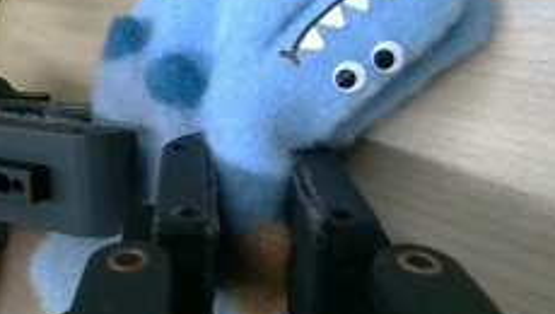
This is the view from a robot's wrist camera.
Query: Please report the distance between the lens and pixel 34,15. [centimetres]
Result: 22.7
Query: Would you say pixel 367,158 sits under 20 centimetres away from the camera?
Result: yes
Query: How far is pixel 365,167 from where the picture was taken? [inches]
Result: 3.7
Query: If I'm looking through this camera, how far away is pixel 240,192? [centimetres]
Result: 8.7
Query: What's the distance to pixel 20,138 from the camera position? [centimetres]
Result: 11.1
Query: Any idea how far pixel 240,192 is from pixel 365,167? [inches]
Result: 0.9
